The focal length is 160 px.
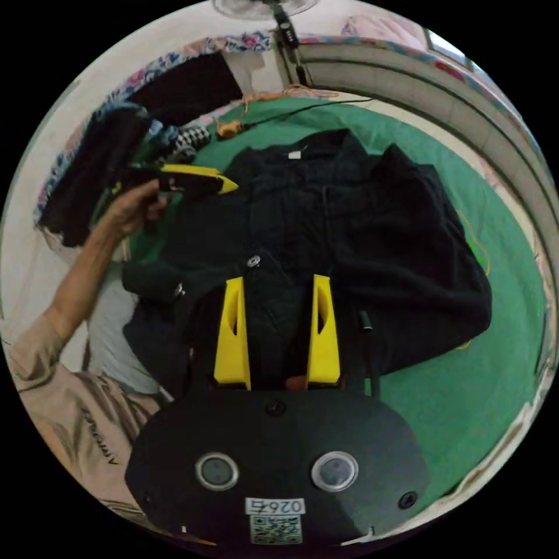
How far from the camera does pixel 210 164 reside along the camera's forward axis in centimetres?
35.5

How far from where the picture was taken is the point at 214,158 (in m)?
0.362

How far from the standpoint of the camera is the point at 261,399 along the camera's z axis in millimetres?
47

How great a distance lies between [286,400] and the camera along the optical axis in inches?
1.82

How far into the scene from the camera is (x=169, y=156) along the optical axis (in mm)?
334
